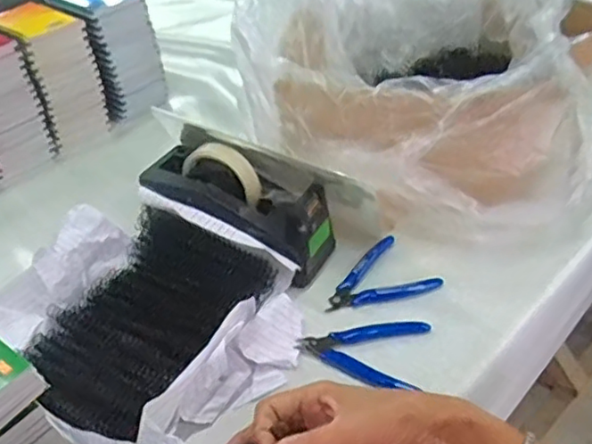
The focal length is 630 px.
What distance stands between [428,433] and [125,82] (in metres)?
0.69

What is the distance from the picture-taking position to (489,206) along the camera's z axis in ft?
2.10

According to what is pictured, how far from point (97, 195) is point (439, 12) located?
0.49 metres

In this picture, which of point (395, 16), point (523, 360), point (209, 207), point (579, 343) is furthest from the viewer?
point (579, 343)

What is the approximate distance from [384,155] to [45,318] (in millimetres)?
364

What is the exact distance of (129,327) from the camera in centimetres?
60.4

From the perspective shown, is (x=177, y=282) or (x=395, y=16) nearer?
(x=177, y=282)

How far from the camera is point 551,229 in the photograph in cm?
65.7

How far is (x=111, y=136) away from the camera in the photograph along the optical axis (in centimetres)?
93.0

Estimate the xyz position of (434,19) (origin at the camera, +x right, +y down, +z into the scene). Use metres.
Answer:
(0.177, -0.258, 0.812)

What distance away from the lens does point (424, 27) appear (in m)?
0.83

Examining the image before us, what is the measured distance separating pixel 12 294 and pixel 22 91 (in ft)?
1.07

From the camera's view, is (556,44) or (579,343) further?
(579,343)

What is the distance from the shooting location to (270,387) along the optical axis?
1.820 feet

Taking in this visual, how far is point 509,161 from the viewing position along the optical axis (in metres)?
0.60

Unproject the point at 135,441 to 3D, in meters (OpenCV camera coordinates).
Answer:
(-0.123, 0.169, 0.477)

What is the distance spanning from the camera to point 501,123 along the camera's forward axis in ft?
1.95

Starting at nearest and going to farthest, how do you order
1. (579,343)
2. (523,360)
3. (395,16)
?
(523,360), (395,16), (579,343)

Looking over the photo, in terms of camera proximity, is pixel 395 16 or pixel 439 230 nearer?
pixel 439 230

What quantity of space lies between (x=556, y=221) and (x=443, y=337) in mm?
181

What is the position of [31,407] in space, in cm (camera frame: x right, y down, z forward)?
(-18.1, 12.7, 42.6)

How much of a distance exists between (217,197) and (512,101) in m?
0.30

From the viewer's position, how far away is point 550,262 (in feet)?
2.17
